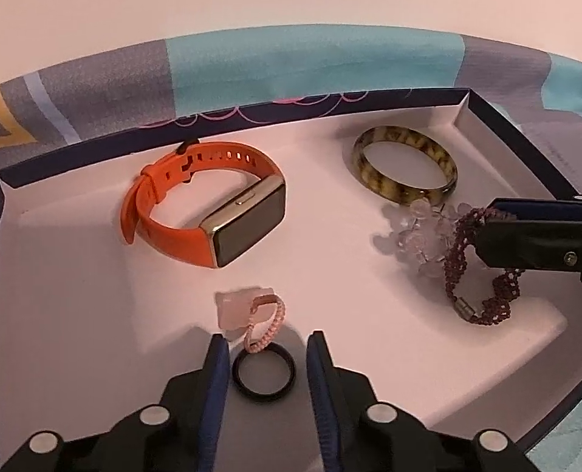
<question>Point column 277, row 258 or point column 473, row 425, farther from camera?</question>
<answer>Point column 277, row 258</answer>
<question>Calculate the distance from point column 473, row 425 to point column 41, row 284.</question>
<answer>7 inches</answer>
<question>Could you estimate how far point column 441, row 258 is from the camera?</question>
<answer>6 inches</answer>
